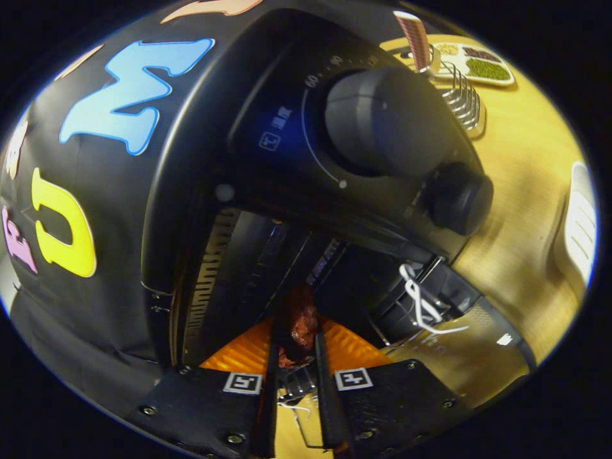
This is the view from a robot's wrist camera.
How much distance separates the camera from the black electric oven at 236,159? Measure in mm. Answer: I'd estimate 42 millimeters.
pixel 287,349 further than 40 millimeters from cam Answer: Yes
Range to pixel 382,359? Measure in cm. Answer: I'd say 7.1 centimeters.
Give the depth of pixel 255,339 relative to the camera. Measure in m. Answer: Close to 0.093 meters.
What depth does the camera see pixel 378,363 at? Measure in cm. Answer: Around 6.8 centimeters.
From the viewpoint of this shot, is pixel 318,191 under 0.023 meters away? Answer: No
